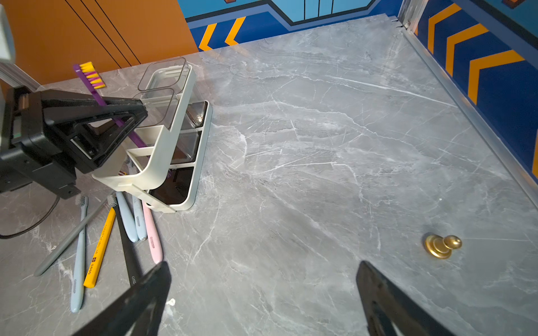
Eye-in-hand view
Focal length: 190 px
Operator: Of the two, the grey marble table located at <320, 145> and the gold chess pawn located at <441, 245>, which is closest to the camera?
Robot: The gold chess pawn.
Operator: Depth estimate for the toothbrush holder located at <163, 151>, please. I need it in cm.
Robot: 25.0 cm.
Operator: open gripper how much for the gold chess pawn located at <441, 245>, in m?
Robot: 0.024 m.
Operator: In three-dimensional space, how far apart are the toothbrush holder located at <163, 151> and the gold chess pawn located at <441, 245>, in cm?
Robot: 35.5 cm.
